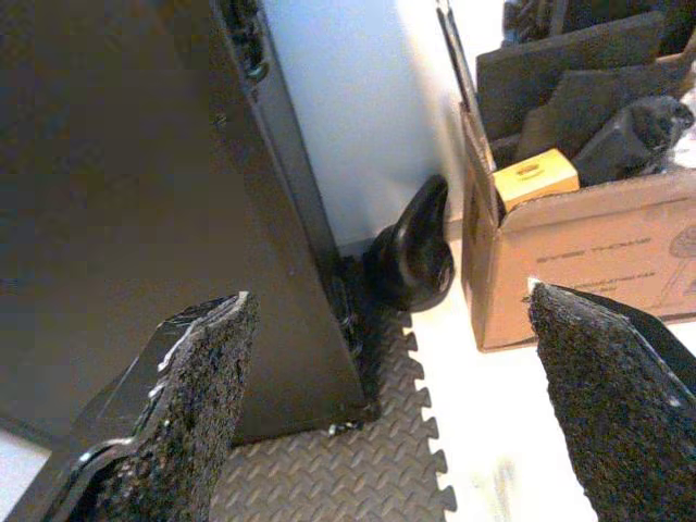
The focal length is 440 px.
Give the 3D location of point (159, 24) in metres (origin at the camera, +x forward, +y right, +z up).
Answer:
(0.250, -0.109, 0.134)

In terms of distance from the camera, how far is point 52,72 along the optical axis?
0.262 metres

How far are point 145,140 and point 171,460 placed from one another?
0.936 ft

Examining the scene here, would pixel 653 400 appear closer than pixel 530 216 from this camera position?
Yes

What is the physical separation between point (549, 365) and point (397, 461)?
0.657 meters

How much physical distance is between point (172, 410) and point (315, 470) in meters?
0.708

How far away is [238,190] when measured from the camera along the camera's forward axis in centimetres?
34.3

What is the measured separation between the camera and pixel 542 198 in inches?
19.12

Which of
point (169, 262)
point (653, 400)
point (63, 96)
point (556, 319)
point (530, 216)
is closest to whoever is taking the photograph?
point (653, 400)

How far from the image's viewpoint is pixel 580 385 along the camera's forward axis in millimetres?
83

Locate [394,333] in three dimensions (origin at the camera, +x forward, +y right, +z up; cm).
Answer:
(84.6, 8.3, -14.1)

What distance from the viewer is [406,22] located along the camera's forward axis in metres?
0.659

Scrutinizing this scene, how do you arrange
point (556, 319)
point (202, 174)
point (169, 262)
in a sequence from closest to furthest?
point (556, 319)
point (202, 174)
point (169, 262)

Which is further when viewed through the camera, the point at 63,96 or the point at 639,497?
the point at 63,96

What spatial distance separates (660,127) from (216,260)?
56.1 centimetres

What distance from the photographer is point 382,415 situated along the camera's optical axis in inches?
28.97

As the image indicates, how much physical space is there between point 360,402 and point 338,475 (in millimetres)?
137

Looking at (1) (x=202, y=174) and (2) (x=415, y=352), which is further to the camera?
(2) (x=415, y=352)

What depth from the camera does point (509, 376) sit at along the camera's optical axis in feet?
2.502

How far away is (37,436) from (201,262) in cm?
40.9

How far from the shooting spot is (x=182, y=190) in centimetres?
33.6

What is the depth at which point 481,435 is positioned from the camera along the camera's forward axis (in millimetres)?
707

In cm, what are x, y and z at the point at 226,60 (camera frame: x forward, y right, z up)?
(26.9, -7.6, 12.2)
